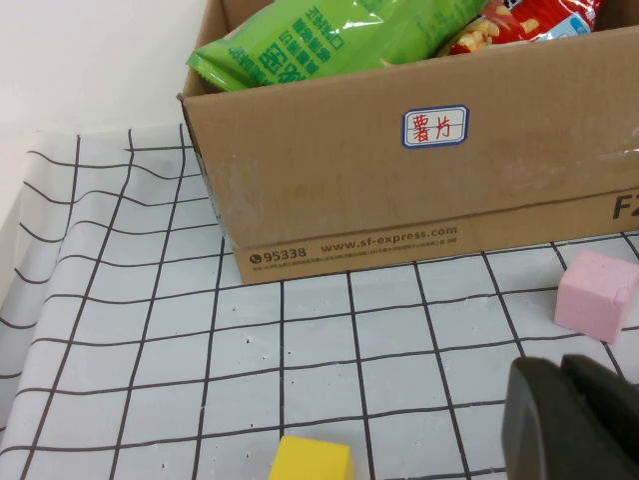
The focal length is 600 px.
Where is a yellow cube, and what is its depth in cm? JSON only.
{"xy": [312, 460], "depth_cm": 29.0}
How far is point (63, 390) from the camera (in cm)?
39.1
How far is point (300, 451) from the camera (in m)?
0.295
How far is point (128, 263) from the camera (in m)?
0.482
